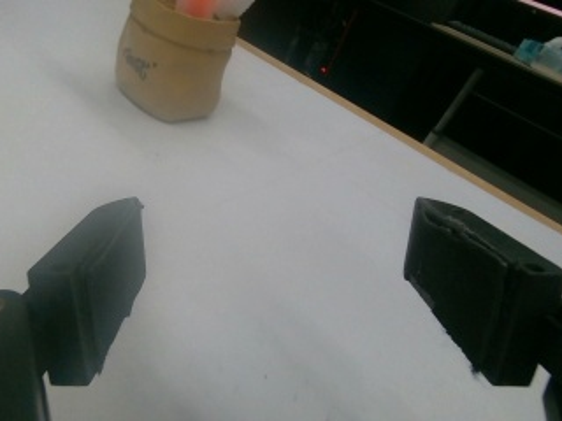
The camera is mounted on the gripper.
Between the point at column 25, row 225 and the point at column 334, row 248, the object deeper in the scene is the point at column 334, row 248.
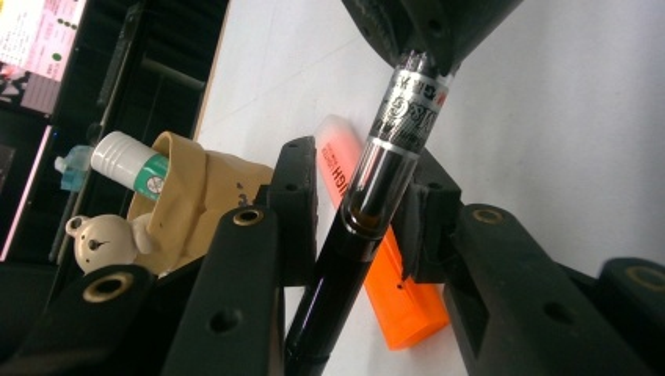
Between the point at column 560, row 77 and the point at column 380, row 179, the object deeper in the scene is the point at column 560, row 77.
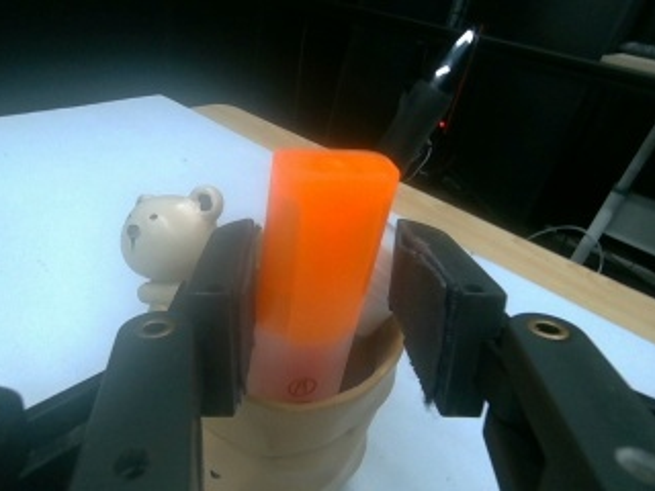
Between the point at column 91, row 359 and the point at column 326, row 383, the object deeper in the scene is the point at column 91, row 359.
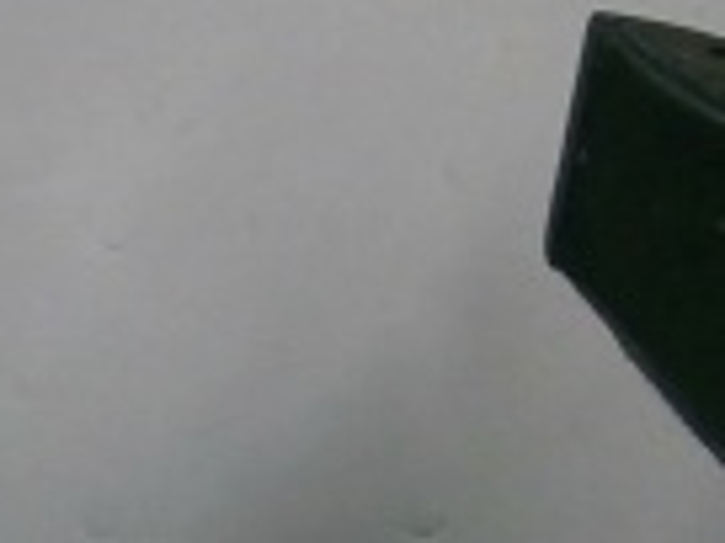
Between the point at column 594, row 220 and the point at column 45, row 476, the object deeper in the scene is the point at column 45, row 476.
